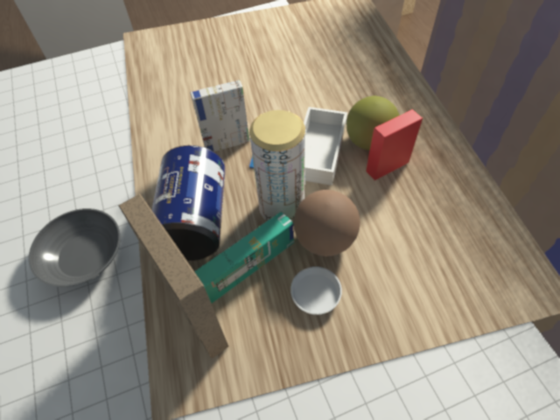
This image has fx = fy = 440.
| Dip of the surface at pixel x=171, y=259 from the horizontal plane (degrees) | 0° |
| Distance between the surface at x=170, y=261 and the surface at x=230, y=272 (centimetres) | 12 cm |
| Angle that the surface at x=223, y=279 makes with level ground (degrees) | 89° |
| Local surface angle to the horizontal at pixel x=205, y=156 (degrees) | 33° |
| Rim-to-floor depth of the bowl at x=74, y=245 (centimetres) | 2 cm |
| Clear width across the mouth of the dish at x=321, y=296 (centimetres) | 5 cm |
